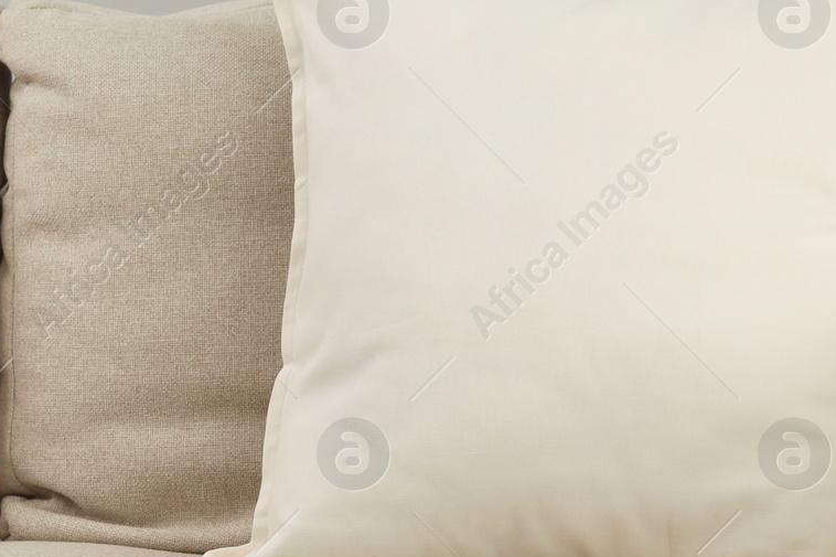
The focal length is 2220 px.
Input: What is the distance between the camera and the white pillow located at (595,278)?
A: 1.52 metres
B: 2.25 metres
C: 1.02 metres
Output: A: 1.52 metres
